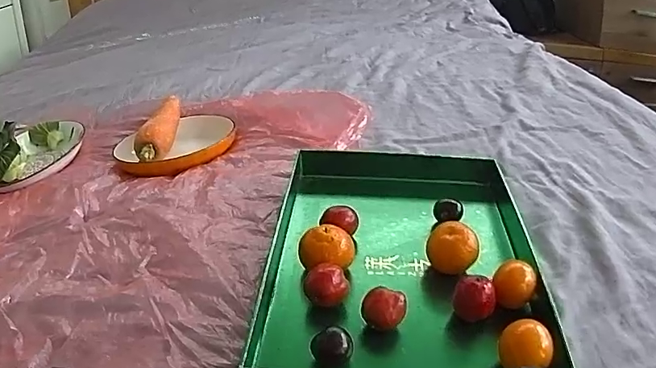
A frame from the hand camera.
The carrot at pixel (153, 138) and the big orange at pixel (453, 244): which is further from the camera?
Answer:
carrot
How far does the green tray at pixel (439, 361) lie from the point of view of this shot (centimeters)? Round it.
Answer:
33
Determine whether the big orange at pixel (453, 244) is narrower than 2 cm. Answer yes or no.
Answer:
no
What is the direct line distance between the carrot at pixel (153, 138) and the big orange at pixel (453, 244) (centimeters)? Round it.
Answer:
40
